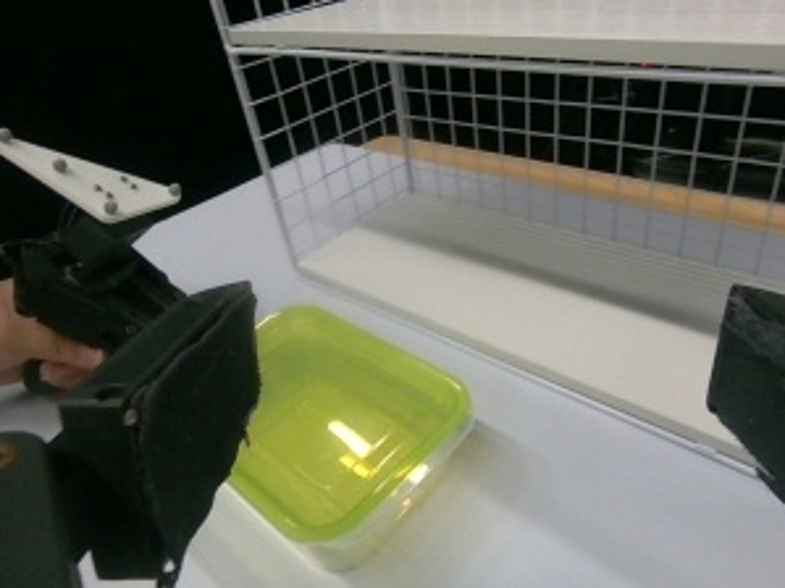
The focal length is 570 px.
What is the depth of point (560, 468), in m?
0.297
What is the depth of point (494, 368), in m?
0.365
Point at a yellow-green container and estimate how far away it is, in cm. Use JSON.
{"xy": [360, 423], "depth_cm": 32.5}
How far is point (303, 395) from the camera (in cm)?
34.4
